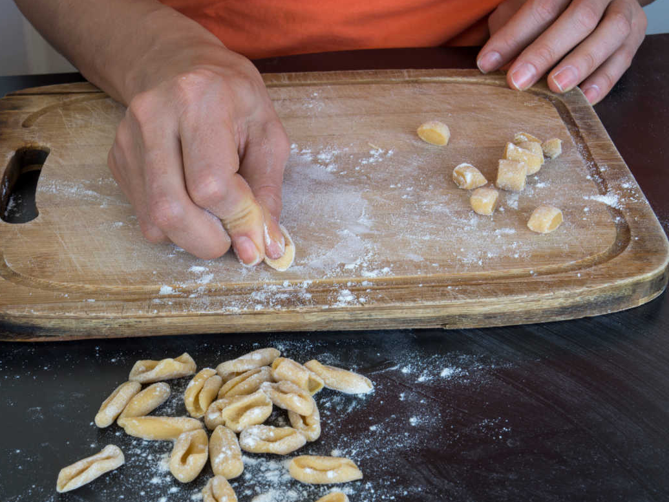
The image puts the spot at pixel (509, 118) at a depth of 71 cm.
The distance from the camera to the dough piece at (158, 426) is 52 cm.
The actual distance between the dough piece at (158, 426) and the spot at pixel (174, 400) is close to 2 cm.
